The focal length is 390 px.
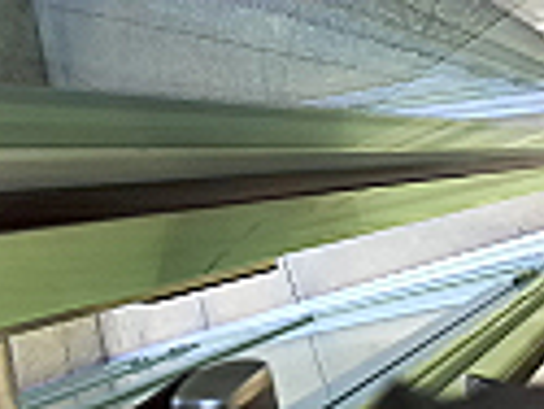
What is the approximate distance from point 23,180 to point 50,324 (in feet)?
0.170

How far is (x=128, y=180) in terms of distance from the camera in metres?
0.164

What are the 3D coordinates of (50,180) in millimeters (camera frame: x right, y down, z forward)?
(-82, -9, 150)

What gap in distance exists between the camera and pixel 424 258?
1101 millimetres

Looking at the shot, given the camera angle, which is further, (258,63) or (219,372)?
(258,63)

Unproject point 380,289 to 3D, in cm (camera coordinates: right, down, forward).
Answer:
(32.7, 25.5, 117.2)

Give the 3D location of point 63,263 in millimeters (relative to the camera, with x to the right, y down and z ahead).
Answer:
(-72, 20, 139)

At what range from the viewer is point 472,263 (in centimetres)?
98.5

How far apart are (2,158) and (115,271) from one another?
2.18 inches

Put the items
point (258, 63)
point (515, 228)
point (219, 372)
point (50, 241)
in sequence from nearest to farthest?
point (219, 372) → point (50, 241) → point (258, 63) → point (515, 228)

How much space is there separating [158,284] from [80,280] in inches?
1.16

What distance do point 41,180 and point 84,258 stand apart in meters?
0.034

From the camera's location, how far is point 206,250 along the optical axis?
0.566ft

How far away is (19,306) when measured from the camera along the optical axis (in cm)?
13.3

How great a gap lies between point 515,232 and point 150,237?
1043mm

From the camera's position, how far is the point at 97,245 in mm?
145

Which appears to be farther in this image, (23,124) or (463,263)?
(463,263)

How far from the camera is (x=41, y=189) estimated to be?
0.144m

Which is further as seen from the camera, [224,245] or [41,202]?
[224,245]

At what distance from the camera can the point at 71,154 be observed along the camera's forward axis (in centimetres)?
15.7

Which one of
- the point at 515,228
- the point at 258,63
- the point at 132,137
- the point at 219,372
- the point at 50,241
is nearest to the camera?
the point at 219,372

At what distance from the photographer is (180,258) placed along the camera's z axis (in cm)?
16.7
